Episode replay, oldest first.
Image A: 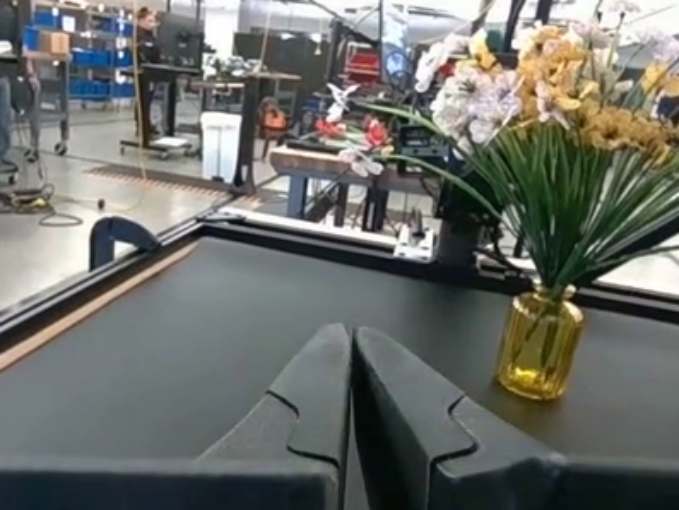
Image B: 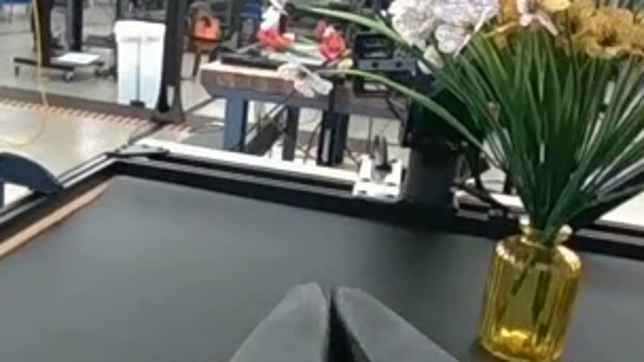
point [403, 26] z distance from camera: 15.8 inches
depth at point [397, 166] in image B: 34.2 inches
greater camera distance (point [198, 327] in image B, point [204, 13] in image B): Point [204, 13] in image B
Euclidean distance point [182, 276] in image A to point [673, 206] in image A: 19.6 inches
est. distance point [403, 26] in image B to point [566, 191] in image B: 6.5 inches
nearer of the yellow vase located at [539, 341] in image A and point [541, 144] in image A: Point [541, 144] in image A
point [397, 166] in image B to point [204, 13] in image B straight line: 174.2 inches
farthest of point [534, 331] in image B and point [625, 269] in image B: Point [625, 269] in image B
